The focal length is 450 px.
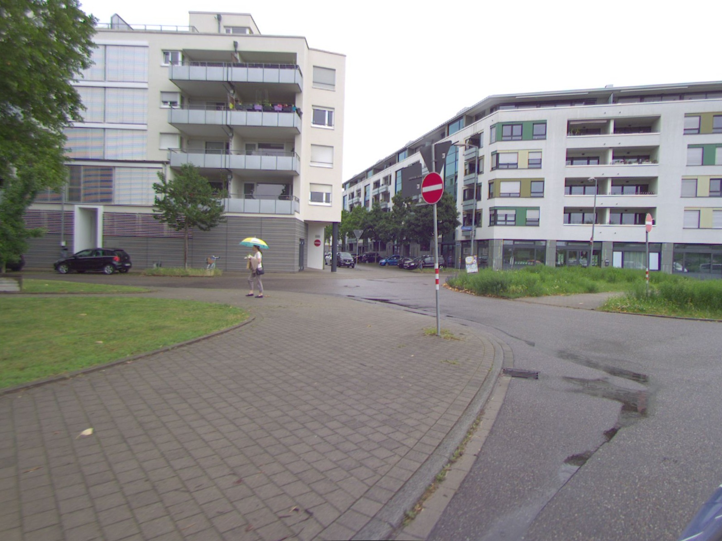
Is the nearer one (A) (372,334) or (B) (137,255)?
(A) (372,334)

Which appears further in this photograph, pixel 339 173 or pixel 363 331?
pixel 339 173

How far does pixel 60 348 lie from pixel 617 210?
4926 cm

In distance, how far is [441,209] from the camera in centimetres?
4398

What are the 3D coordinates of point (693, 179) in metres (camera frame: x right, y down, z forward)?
(30.60, -8.06, 40.23)

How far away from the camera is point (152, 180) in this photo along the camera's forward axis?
29805 mm

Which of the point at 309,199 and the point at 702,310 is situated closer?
the point at 702,310

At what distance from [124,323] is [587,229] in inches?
1733

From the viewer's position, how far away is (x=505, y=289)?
56.9 ft

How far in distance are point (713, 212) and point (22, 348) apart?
50.1 metres

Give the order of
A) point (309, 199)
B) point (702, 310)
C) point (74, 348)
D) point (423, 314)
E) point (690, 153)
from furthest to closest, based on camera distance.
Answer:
point (690, 153) > point (309, 199) > point (702, 310) > point (423, 314) > point (74, 348)

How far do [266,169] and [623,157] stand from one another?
38.7m

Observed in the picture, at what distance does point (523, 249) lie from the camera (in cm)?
4492

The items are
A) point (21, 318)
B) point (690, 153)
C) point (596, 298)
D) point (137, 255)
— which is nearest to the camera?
point (21, 318)

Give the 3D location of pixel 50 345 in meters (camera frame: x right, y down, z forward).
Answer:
(-3.98, 0.92, 5.88)

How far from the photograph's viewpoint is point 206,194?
27.4 m

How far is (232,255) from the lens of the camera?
29708mm

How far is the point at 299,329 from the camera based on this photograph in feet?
27.0

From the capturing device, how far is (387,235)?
54868 millimetres

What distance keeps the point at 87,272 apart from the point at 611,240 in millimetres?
43104

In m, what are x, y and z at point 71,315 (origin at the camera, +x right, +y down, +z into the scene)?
(-5.38, 0.81, 8.50)

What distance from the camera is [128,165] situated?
1172 inches

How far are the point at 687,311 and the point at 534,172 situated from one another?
3379cm
